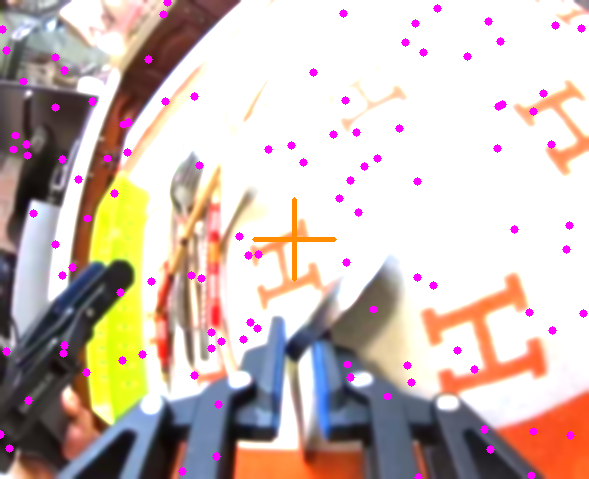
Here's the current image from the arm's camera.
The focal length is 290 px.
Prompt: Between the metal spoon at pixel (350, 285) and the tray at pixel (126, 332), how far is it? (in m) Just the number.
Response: 0.260

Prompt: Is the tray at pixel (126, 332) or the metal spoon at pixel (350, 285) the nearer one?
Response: metal spoon

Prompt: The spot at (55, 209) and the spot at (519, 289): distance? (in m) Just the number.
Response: 0.790

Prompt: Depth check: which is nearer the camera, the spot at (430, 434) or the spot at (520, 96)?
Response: spot at (430, 434)

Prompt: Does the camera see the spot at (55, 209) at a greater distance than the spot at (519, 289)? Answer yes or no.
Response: yes

